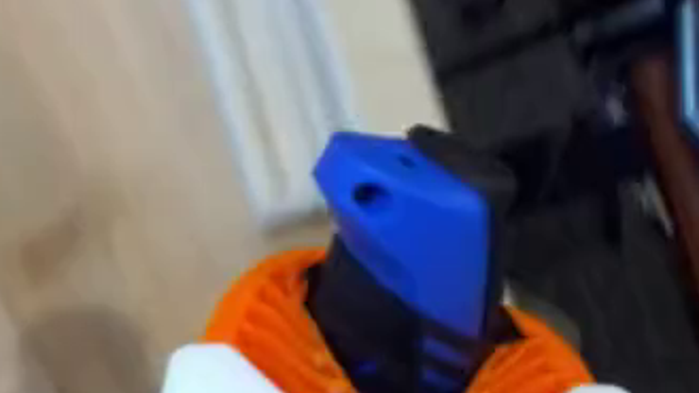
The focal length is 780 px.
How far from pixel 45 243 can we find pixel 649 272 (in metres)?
3.24

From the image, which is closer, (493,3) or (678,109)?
(678,109)

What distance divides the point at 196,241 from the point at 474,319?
0.24 m

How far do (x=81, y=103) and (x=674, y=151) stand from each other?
1212 millimetres

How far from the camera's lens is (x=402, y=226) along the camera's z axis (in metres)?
0.15

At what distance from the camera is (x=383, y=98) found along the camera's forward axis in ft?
1.43

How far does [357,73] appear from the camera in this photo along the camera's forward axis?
0.42 meters

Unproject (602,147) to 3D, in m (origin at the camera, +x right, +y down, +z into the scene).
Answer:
(0.462, -0.089, 1.403)

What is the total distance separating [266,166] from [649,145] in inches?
43.77

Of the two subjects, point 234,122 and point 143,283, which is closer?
point 143,283

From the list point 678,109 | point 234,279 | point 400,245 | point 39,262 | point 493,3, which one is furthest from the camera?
point 493,3

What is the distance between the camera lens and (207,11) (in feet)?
1.34

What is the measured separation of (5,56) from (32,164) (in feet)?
0.15

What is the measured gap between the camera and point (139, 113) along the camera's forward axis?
372 mm

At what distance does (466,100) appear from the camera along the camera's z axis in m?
2.45

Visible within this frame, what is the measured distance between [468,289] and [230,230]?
24.9cm

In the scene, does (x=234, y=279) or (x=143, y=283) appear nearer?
(x=143, y=283)

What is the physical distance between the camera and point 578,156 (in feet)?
4.71

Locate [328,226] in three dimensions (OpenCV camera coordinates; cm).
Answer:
(-1.2, 1.7, 44.8)

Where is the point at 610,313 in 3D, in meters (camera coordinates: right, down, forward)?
(0.976, 0.436, 2.825)

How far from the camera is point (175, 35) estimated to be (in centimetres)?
40.3

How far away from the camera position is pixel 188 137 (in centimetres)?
38.9

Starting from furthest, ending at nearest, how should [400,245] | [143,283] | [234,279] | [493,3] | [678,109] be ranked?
[493,3], [678,109], [234,279], [143,283], [400,245]
